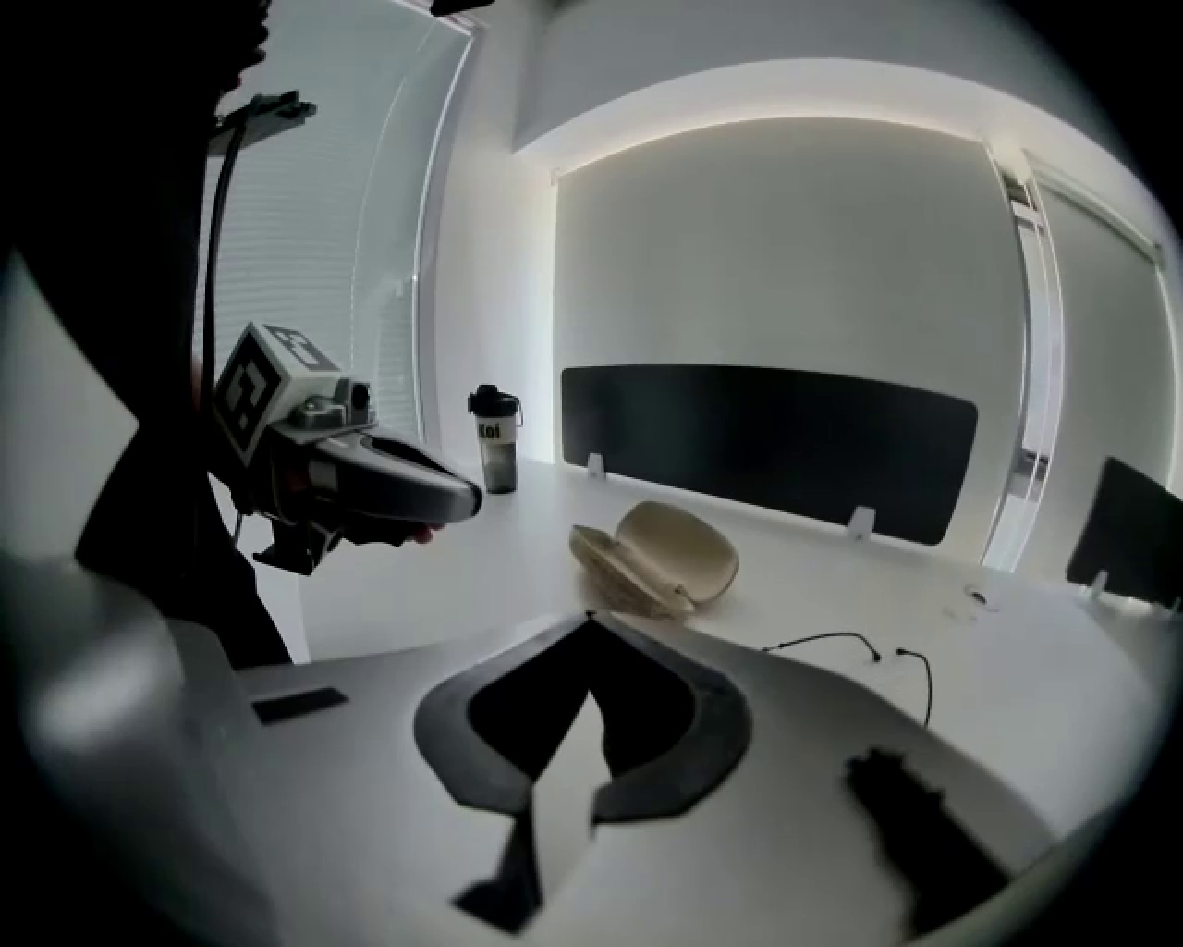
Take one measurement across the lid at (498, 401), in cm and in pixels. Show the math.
Actual span: about 9.5 cm
Opposite edges: (468, 401), (518, 401)
Span in pixels = 518 - 468 = 50 px
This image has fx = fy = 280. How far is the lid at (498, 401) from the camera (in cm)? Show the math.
Distance = focal length * actual span / span in pixels = 280 * 9.5 / 50 = 53.2 cm
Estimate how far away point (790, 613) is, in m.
0.25
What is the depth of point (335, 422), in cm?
14.6
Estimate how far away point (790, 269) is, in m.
0.46
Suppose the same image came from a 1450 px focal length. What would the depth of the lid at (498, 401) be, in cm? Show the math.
Distance = focal length * actual span / span in pixels = 1450 * 9.5 / 50 = 275.5 cm
